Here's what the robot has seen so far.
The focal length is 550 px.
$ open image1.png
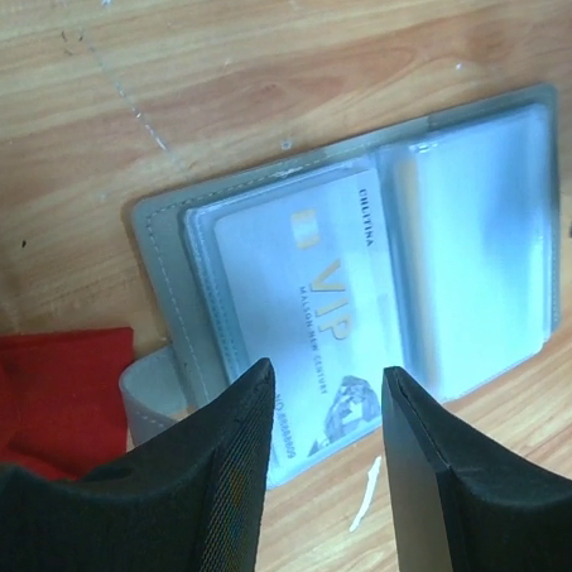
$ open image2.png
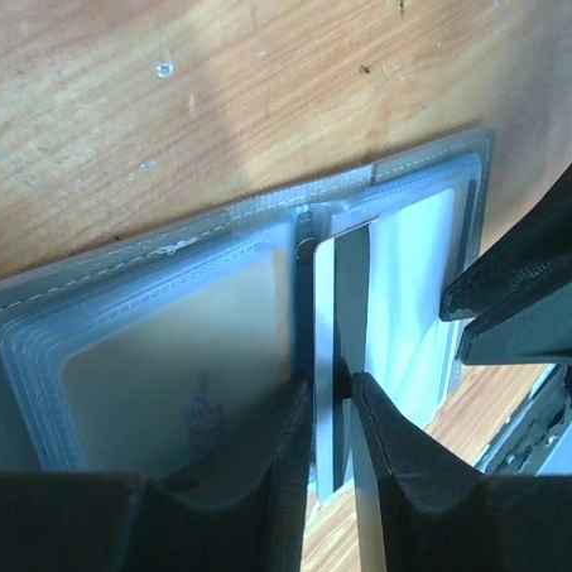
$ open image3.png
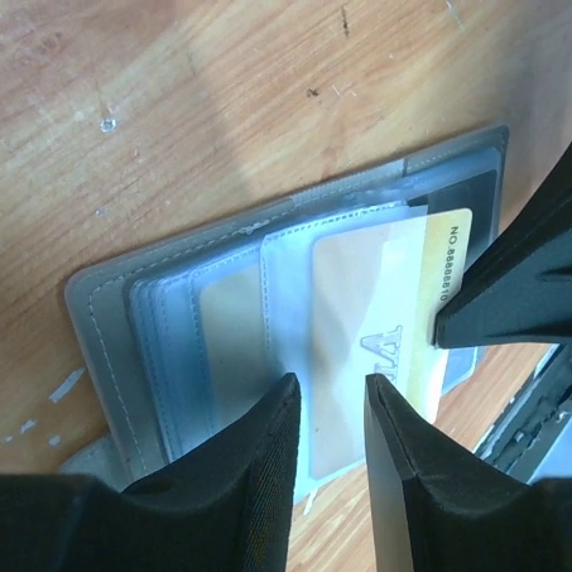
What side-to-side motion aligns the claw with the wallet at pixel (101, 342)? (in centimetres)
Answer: 4.7 centimeters to the left.
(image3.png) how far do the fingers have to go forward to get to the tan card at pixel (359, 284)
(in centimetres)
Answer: 2.2 centimeters.
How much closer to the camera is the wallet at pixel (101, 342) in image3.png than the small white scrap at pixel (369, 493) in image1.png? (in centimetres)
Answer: 10.6 centimeters.
